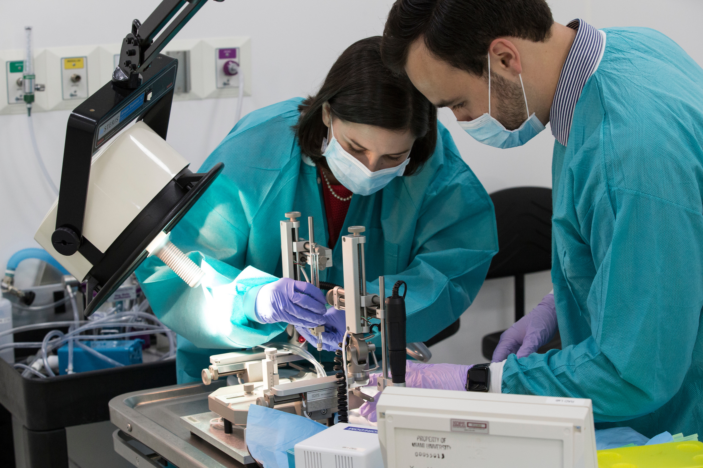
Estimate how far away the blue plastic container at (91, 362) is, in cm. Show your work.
Edges: (58, 360), (142, 348)
Real size ≈ 25.6 cm
Size in the image = √((142 - 58)² + (360 - 348)²) = 85 px
Focal length ≈ 640 px
Depth = focal length × real size / size in the image = 640 × 25.6 / 85 = 192.8 cm
